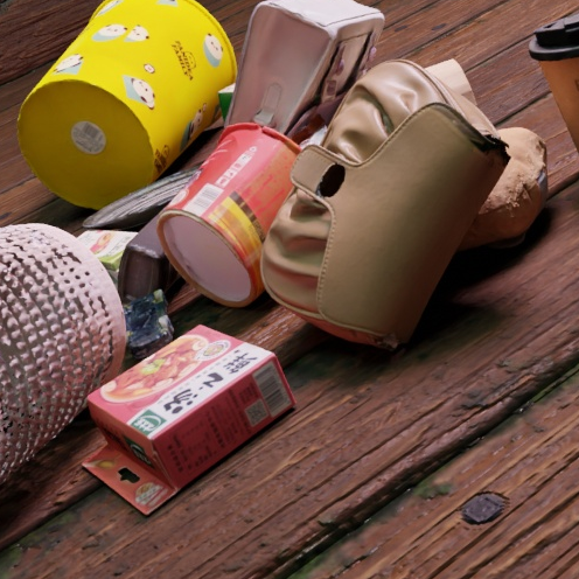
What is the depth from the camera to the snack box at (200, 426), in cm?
73.9
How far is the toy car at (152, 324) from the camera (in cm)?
90.9
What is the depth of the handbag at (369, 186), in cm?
77.5
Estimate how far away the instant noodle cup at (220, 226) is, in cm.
92.8
